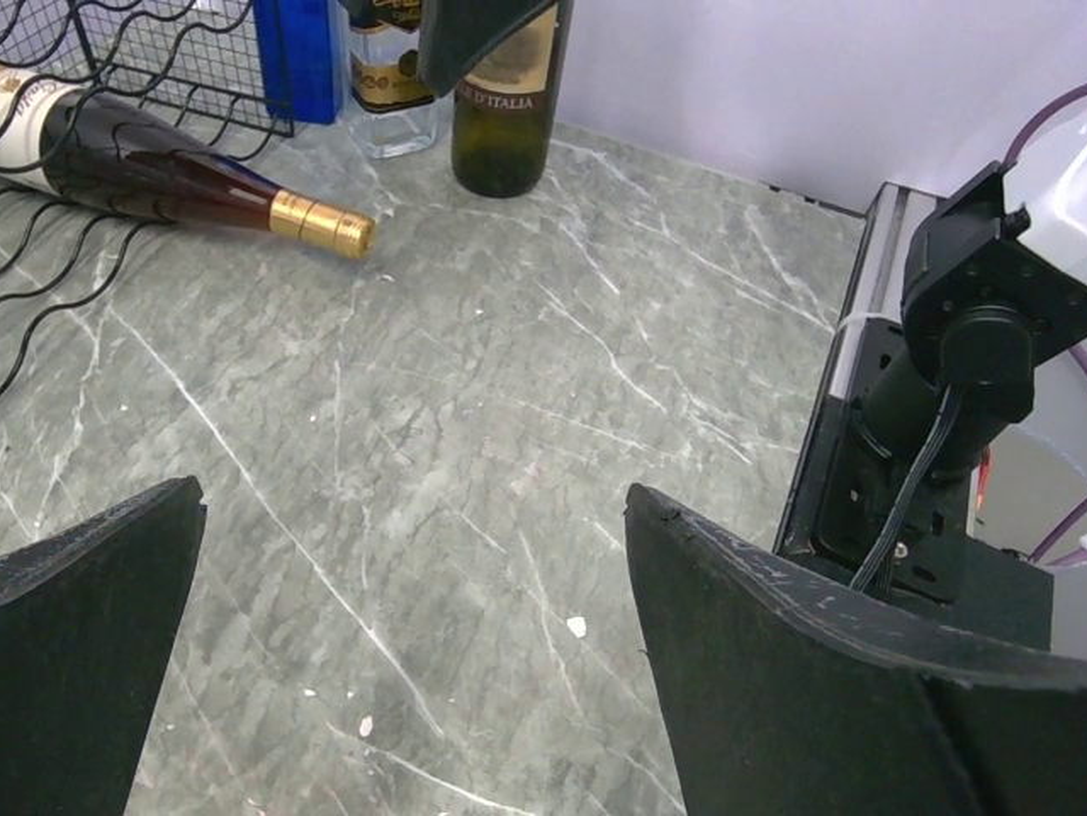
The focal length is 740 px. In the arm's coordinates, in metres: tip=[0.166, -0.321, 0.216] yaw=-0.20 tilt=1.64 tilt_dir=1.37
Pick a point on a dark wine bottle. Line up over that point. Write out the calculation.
Dark wine bottle: pixel (85, 148)
Spot straight below the gripper: (399, 792)
Gap right in the picture ≈ -0.222 m
Gap up in the picture ≈ 0.358 m
Picture right, in the arm's axes = (cos(yaw), sin(yaw)) = (cos(-0.20), sin(-0.20)) = (0.980, -0.199)
Picture up, in the arm's axes = (-sin(yaw), cos(yaw)) = (0.199, 0.980)
Move = gap right · picture right + gap up · picture up = -0.222 · (0.980, -0.199) + 0.358 · (0.199, 0.980) = (-0.146, 0.395) m
Target = tip + move = (0.166, -0.321) + (-0.146, 0.395) = (0.020, 0.074) m
Length of the move = √((-0.146)² + 0.395²) = 0.421 m
Lined up before moving (within 0.02 m)? 0.421 ≥ 0.02, so no
